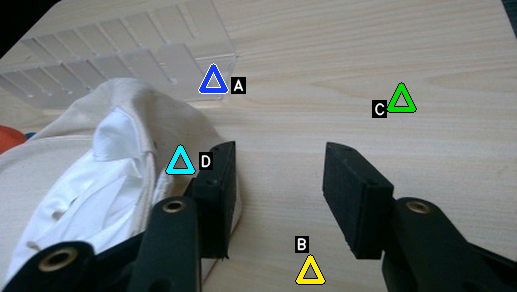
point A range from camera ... 281 mm
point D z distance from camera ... 150 mm
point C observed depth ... 198 mm
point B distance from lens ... 157 mm
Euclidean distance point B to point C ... 140 mm
